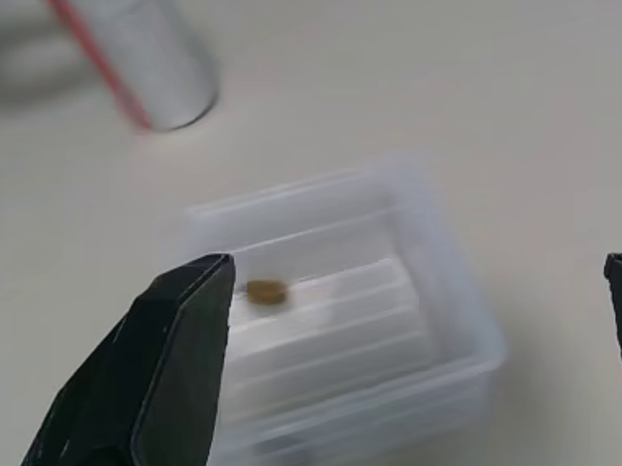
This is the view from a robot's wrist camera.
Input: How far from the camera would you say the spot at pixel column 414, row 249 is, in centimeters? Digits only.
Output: 26.8
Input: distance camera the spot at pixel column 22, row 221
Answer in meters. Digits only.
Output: 0.336
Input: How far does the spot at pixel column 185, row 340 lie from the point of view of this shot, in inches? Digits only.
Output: 4.0
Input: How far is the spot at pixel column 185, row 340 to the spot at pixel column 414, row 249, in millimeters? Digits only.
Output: 179
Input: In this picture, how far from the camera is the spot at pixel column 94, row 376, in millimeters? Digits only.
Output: 89
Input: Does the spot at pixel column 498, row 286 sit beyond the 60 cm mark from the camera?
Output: No
